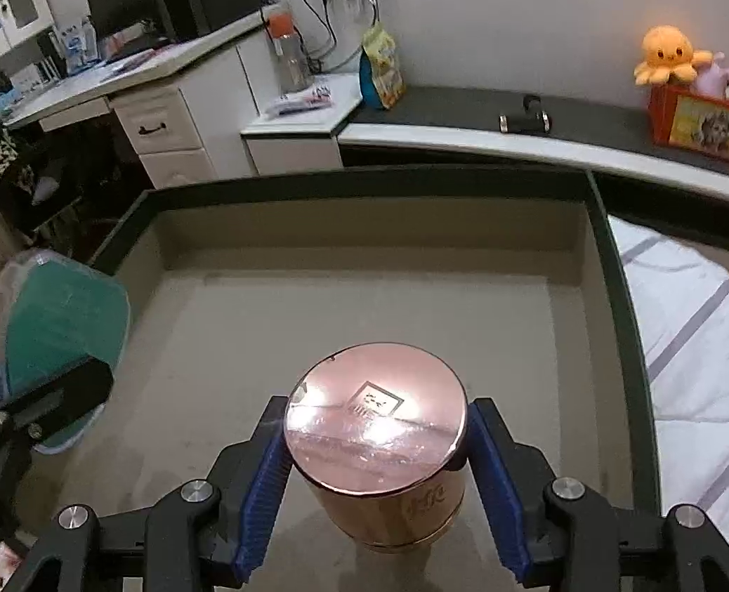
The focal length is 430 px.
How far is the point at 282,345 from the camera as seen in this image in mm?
224

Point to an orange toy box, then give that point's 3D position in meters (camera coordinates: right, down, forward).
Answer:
(714,125), at (0.815, -0.405, 0.706)

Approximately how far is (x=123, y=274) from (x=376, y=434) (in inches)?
8.75

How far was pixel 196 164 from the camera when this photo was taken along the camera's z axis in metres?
1.078

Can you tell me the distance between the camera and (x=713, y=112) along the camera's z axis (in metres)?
0.688

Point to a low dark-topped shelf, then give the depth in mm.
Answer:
(584, 128), 900 mm

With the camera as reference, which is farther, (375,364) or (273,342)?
(273,342)

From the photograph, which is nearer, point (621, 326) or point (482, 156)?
point (621, 326)

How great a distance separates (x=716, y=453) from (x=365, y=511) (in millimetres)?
162

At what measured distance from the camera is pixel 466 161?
94.2 centimetres

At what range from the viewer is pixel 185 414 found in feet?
0.670

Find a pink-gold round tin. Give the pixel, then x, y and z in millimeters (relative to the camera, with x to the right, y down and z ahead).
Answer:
[377, 451], at (3, 34, 91)

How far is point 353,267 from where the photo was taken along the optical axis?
254 millimetres

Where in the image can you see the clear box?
(57, 325)

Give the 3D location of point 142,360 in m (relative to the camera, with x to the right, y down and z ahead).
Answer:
(-0.134, 0.038, 0.235)

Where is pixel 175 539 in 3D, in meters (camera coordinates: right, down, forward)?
(-0.032, 0.041, 0.060)

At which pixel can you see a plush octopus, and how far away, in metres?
(668, 55), 0.686 metres

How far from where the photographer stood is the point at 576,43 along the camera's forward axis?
0.912 meters

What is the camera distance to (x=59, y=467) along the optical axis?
7.38 inches

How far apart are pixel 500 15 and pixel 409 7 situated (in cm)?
26.1

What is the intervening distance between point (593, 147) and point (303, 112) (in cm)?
75.4

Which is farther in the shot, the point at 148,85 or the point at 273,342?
the point at 148,85
